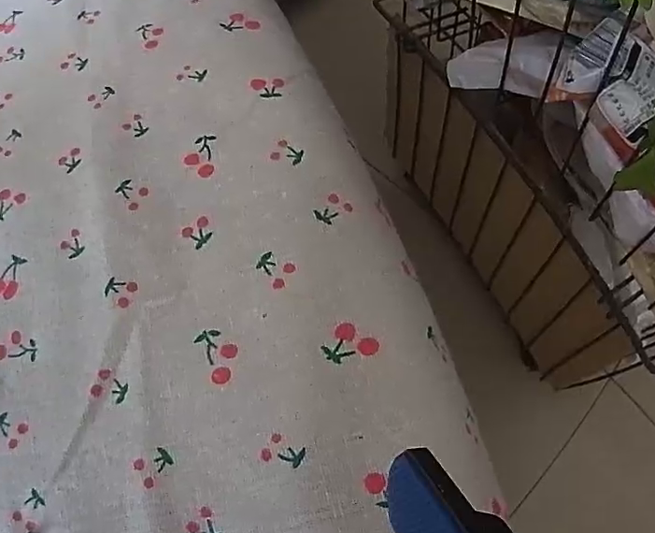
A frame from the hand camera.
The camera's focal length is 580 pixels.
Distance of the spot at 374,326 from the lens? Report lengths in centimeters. Roughly 17.7 centimeters.
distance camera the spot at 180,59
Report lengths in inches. The spot at 180,59 sits about 9.0 inches away.
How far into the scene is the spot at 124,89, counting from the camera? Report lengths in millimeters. About 222 millimeters from the camera.
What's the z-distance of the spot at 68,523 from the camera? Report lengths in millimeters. Estimated at 150 millimeters.
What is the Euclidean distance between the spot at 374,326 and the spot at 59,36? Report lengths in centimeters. Just about 19.9 centimeters.
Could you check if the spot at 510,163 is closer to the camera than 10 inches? No.
